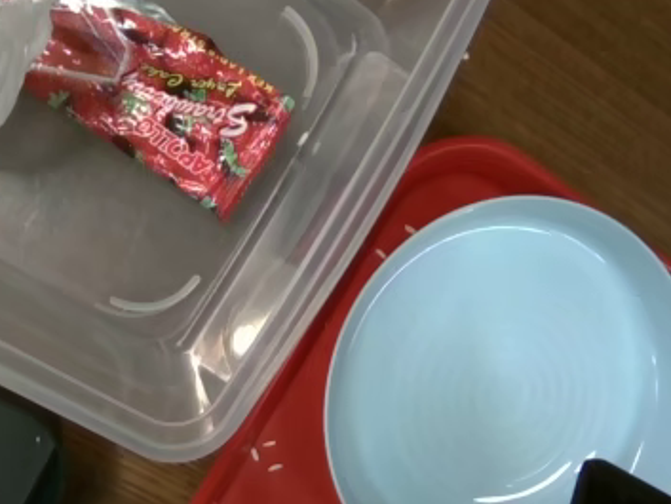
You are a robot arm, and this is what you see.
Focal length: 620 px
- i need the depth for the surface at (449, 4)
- Somewhere near 17.8 cm.
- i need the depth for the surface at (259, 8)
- Somewhere near 26.1 cm.
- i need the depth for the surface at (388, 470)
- Somewhere near 28.4 cm.
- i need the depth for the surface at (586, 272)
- Somewhere near 30.8 cm.
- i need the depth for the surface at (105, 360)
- Somewhere near 25.1 cm.
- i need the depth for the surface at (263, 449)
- Somewhere near 26.9 cm.
